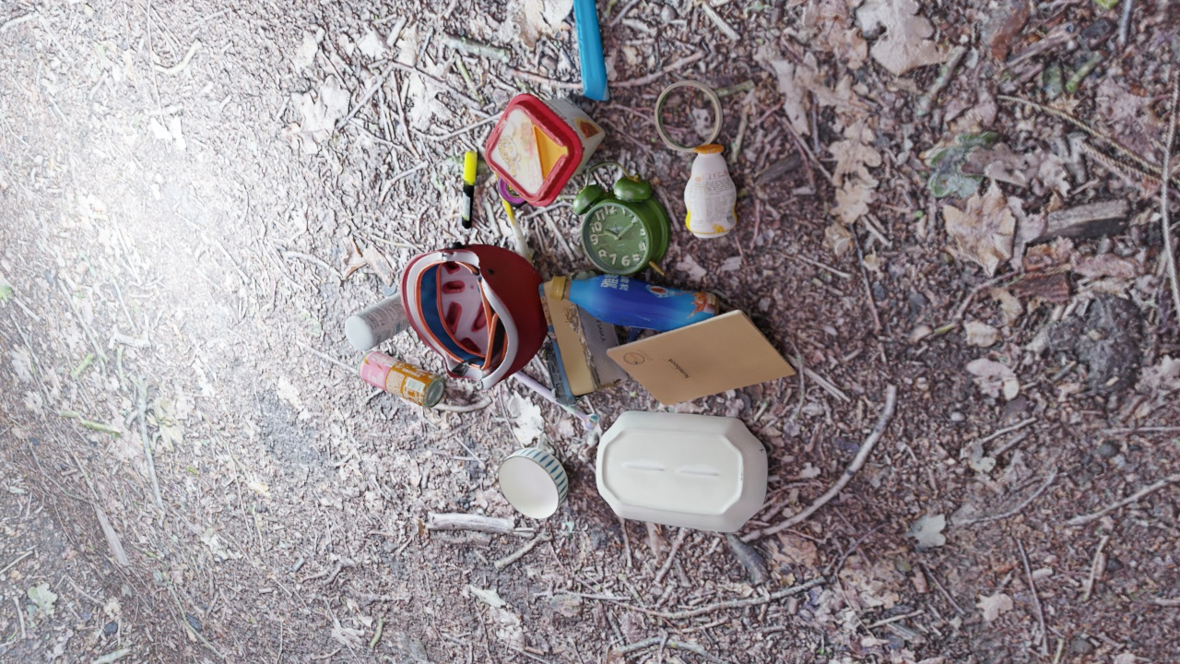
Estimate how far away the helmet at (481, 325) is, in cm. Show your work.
Edges: (404, 314), (544, 314)
Real span across the line of sight ≈ 20.4 cm
Span in pixels = 544 − 404 = 140 px
Focal length ≈ 850 px
Distance = focal length × real span ÷ span in pixels = 850 × 20.4 ÷ 140 = 123.9 cm
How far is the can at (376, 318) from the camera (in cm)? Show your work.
Edges: (347, 339), (404, 310)
Real span across the line of sight ≈ 10.1 cm
Span in pixels = √((404 − 347)² + (339 − 310)²) = 64 px
Distance = focal length × real span ÷ span in pixels = 850 × 10.1 ÷ 64 = 134.1 cm
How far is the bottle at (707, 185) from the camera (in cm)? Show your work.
Edges: (710, 143), (710, 238)
Real span across the line of sight ≈ 11.6 cm
Span in pixels = 238 − 143 = 95 px
Distance = focal length × real span ÷ span in pixels = 850 × 11.6 ÷ 95 = 103.8 cm
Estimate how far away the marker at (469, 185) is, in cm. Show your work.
Edges: (471, 150), (466, 228)
Real span across the line of sight ≈ 11.5 cm
Span in pixels = √((471 − 466)² + (228 − 150)²) = 78 px
Distance = focal length × real span ÷ span in pixels = 850 × 11.5 ÷ 78 = 125.3 cm
